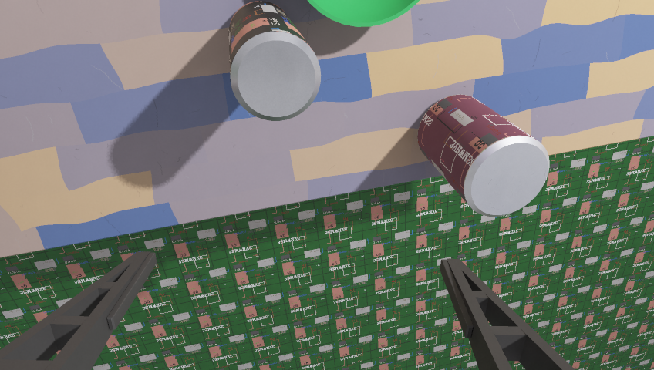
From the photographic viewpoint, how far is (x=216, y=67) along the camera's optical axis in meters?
0.379

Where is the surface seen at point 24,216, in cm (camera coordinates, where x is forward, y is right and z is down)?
(41.1, -27.7, 2.9)

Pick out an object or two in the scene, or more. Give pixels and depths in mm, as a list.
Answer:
- can (271,63): 253 mm

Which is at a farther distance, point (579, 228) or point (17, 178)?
point (579, 228)

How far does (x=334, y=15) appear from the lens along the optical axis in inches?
13.36

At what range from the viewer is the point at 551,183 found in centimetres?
156.7

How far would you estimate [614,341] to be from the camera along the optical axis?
212.2 cm

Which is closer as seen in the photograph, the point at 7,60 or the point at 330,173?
the point at 7,60

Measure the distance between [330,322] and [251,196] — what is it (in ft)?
4.421

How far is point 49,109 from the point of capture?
14.55 inches

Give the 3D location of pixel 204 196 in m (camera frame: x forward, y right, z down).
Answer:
(0.436, -0.119, 0.011)

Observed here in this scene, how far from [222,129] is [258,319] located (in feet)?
4.356

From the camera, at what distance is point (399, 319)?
1.757 m

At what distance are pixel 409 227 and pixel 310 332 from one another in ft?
1.848

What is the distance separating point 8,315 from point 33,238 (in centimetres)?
126.4

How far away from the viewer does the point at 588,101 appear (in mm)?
469

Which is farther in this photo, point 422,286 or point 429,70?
point 422,286

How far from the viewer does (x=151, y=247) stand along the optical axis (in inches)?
54.34
